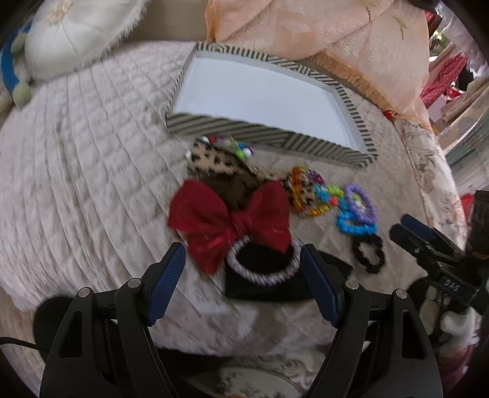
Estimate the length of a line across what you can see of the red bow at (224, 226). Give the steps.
True span ≈ 10.4 cm
Edge pixels: (169, 226), (287, 228)
Span in pixels = √((287 - 169)² + (228 - 226)²) = 118 px
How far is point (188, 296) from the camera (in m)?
0.152
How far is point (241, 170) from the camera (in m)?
0.180
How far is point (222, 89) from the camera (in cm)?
26.1
